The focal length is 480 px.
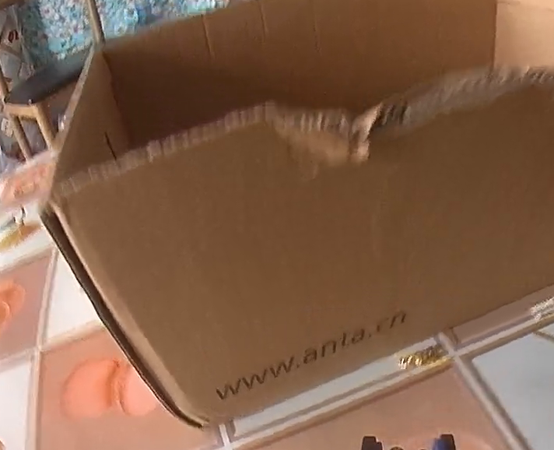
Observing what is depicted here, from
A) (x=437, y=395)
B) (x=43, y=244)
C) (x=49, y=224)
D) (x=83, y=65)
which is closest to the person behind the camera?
(x=49, y=224)

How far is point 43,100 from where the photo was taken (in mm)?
1033

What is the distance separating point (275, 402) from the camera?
0.17 meters

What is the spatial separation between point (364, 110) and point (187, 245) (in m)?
0.26

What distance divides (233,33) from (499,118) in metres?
0.22

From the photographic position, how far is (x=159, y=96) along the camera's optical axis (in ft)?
1.01

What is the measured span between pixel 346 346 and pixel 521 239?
7.8 cm

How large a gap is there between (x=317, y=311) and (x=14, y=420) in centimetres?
16.8

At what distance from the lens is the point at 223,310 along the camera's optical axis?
140 millimetres

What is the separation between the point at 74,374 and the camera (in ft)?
0.70

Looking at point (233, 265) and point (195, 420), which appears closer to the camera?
point (233, 265)

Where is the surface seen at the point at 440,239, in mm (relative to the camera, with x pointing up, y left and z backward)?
(-4, -53, -151)

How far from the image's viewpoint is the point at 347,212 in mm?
133

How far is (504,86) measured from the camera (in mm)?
121

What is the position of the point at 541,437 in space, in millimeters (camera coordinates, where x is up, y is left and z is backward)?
(-73, -92, -136)

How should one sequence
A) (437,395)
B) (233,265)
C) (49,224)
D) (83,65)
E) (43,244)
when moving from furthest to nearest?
(83,65), (43,244), (437,395), (233,265), (49,224)

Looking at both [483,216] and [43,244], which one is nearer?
[483,216]

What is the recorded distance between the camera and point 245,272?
135mm

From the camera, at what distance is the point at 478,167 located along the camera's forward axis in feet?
0.45

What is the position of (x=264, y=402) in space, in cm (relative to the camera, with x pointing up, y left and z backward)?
(-6.6, 0.6, -17.2)

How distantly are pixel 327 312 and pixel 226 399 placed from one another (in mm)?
50

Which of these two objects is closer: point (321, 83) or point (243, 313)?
point (243, 313)

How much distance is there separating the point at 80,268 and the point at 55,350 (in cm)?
14.0
